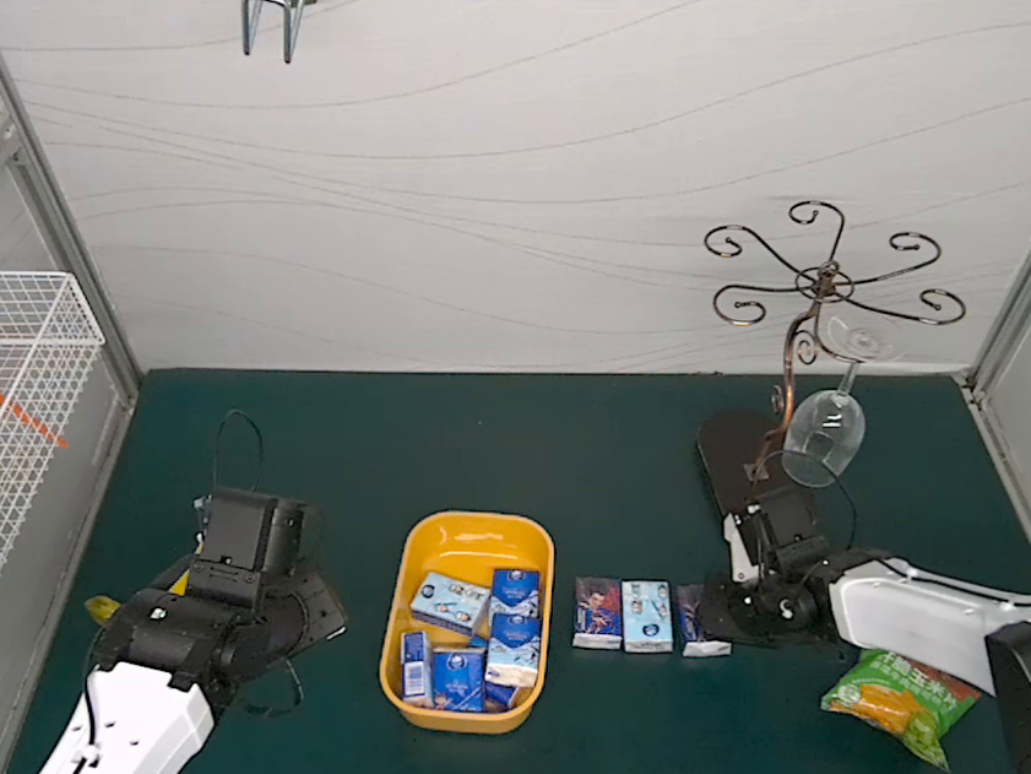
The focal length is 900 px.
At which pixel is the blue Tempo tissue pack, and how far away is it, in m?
(456, 676), 0.901 m
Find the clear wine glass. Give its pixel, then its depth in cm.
(823, 439), 90.3 cm
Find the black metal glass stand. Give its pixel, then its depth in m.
(743, 465), 1.119 m
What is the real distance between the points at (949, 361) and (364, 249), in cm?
83.0
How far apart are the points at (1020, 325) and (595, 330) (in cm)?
55.5
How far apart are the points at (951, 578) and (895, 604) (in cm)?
4.7
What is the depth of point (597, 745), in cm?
91.7
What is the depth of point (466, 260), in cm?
112.8
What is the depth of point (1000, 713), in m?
0.52
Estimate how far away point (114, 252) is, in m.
1.10
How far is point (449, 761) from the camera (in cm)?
90.2
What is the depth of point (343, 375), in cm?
121.7
